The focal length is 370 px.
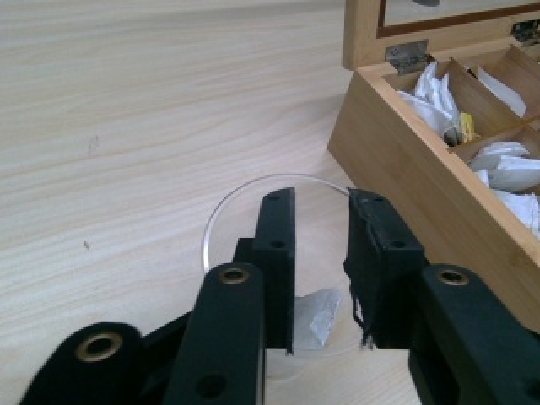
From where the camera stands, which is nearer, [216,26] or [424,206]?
[424,206]

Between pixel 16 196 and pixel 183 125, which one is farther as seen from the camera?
pixel 183 125

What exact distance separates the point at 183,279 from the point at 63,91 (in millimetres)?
191

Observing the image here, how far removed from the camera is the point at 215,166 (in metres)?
0.270

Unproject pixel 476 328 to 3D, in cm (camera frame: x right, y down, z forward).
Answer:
(3.3, 2.0, 5.6)

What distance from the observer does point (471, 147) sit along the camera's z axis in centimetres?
20.4

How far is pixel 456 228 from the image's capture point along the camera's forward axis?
0.198 meters

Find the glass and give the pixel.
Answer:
[225, 216]

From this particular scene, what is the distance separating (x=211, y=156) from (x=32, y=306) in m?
0.143

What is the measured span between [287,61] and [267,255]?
1.043 feet

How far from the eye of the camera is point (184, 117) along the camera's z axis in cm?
29.6

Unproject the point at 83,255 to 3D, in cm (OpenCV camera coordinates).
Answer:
(-10.9, 3.1, 22.0)

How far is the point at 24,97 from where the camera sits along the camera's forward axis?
0.290 meters

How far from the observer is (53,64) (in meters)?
0.315

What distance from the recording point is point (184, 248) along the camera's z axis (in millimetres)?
230

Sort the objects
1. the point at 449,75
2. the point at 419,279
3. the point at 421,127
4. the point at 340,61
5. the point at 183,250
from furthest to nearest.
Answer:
the point at 340,61
the point at 449,75
the point at 183,250
the point at 421,127
the point at 419,279

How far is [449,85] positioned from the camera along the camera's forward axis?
0.853ft

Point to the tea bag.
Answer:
(314,318)

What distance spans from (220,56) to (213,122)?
91 millimetres
